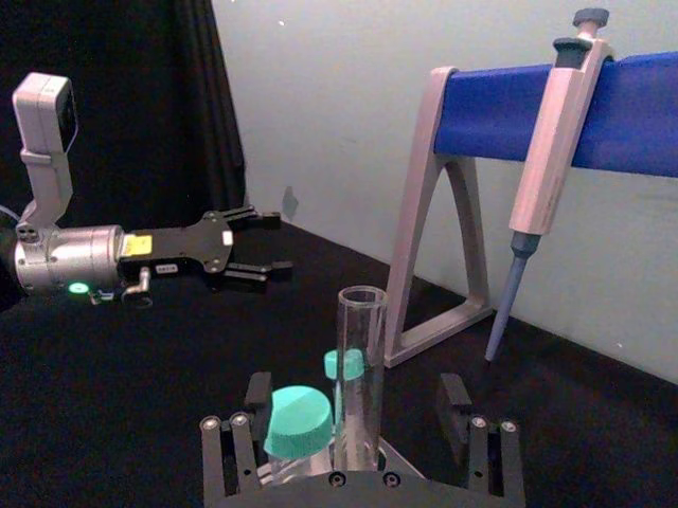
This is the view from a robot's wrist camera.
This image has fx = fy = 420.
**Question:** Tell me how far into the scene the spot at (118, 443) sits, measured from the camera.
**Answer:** 329 mm

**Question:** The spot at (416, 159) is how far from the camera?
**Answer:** 369 mm

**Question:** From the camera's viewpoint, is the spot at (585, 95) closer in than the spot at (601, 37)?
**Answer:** Yes

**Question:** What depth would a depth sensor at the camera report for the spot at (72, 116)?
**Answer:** 302 mm

